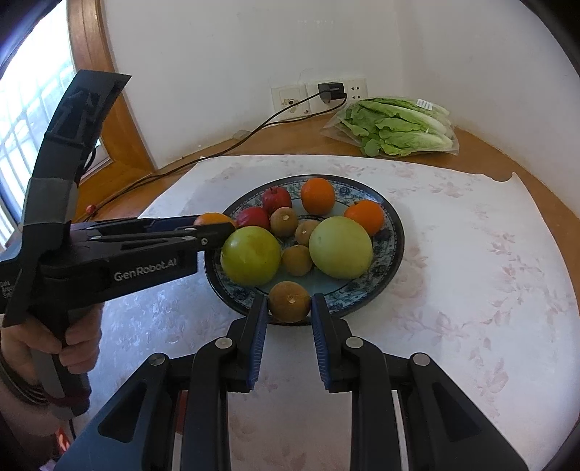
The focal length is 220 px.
**How far is the surface at (322,428) located from the kiwi at (290,301)? Tell me briefly.**
Looks like 3.3 inches.

**How far is the surface at (438,313) located from the surface at (369,151)? Tell me briefly.**
Looks like 10.2 inches.

**How far is the surface at (177,261) located from the surface at (363,348)? Tell me briefly.**
Looks like 3.4 inches.

